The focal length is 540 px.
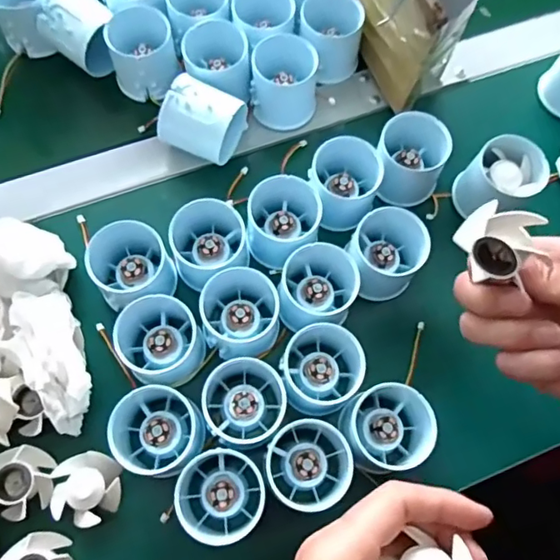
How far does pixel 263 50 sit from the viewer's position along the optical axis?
0.44 m

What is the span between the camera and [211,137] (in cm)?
40.1

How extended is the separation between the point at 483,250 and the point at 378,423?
0.14m

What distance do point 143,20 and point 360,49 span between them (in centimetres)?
18.4

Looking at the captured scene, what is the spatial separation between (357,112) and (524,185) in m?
0.15

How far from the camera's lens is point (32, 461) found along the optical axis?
346mm

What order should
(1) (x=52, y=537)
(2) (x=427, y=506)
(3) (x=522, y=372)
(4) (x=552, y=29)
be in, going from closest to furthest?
1. (2) (x=427, y=506)
2. (3) (x=522, y=372)
3. (1) (x=52, y=537)
4. (4) (x=552, y=29)

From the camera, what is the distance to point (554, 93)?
18.18 inches

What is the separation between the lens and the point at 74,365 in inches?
13.52

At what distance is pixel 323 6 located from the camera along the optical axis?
0.45m

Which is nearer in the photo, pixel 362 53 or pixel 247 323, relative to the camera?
pixel 247 323

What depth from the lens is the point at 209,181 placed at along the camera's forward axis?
17.58 inches

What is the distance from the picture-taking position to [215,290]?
38.6 cm

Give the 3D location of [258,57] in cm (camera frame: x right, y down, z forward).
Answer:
(-1.7, -18.2, 43.9)

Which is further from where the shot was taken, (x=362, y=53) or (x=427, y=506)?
(x=362, y=53)

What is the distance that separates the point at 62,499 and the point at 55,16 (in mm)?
364

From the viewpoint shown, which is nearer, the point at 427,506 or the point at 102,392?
the point at 427,506

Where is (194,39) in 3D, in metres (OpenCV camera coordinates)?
(-0.070, -0.196, 0.437)

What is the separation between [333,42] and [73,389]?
33.9 cm

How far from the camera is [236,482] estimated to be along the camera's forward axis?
340 millimetres

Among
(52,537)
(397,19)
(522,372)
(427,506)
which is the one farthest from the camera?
(397,19)

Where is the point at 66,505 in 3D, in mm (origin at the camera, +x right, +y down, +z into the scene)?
(-134, 141, 336)

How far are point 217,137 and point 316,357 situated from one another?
0.586ft
